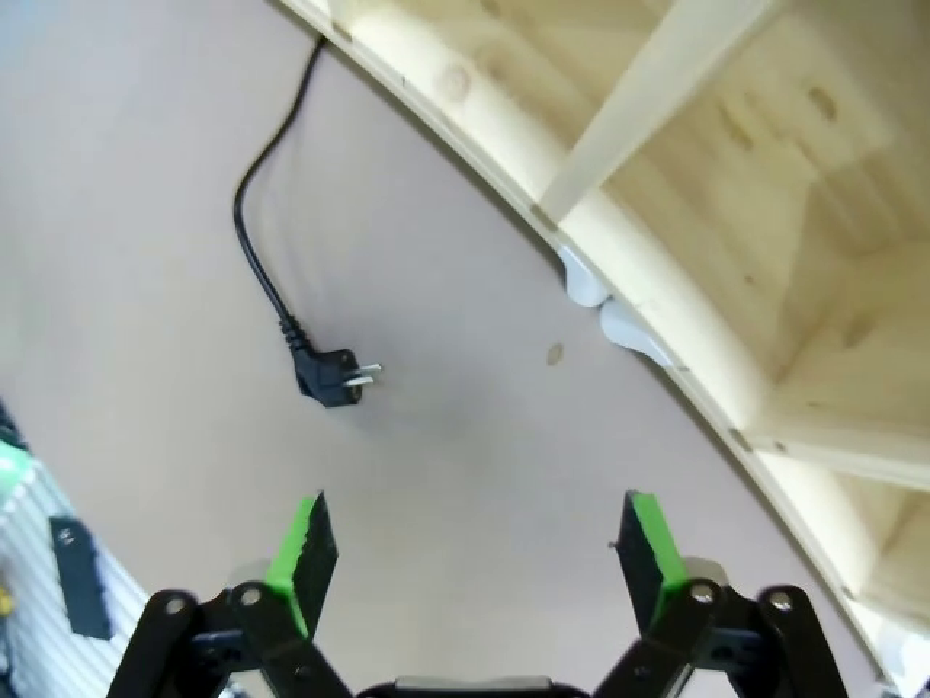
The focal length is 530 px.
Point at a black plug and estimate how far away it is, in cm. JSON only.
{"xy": [330, 377], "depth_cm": 31.9}
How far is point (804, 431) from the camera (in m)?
0.24
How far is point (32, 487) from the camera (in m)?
0.45
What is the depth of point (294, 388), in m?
0.34
